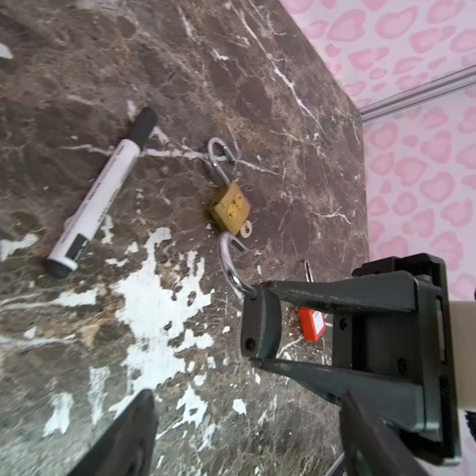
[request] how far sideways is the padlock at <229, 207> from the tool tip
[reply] 13 millimeters to the left
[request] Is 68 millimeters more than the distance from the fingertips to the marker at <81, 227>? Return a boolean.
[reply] false
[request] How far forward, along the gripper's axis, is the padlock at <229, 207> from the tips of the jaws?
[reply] 222 millimeters
